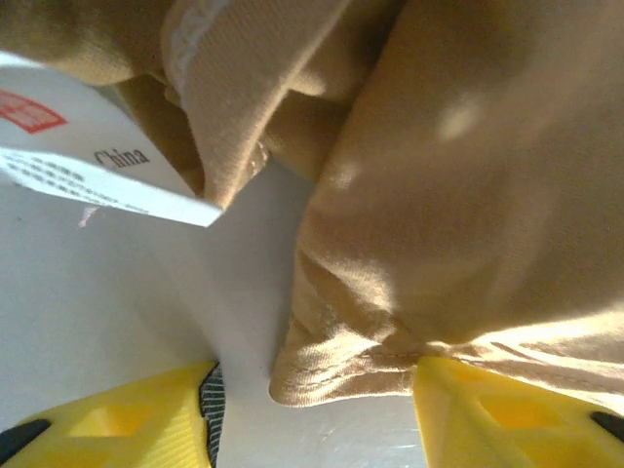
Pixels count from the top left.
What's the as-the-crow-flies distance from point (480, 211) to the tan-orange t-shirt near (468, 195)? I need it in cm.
Approximately 0.4 centimetres.
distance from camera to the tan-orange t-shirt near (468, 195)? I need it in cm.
Approximately 7.2 centimetres.
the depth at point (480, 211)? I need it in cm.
Approximately 7.3 centimetres.
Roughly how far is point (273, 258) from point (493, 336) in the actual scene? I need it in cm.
Approximately 5.1 centimetres.
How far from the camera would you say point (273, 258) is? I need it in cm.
Approximately 7.6 centimetres.
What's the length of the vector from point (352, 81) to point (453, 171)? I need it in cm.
Approximately 2.5 centimetres.
